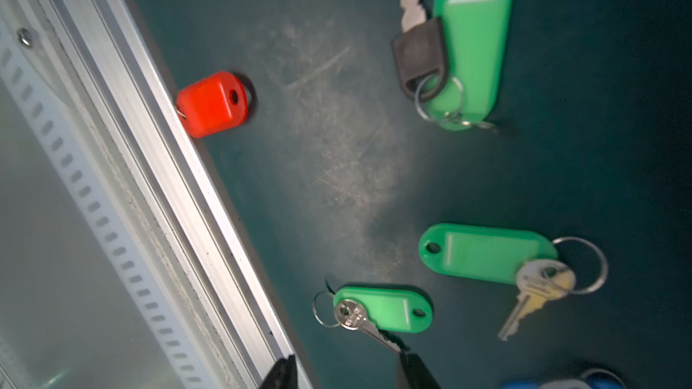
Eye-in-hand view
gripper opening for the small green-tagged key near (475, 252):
0.8 in.
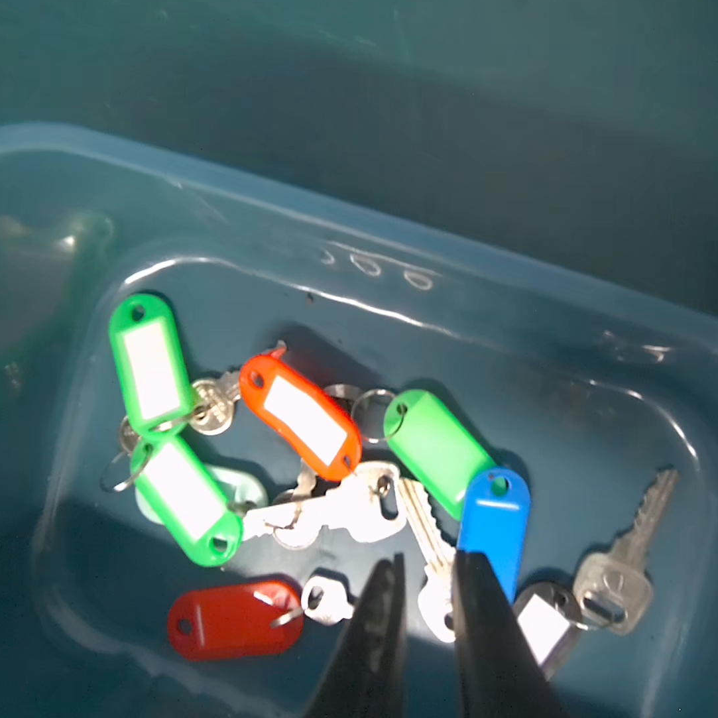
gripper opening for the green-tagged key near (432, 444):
0.9 in.
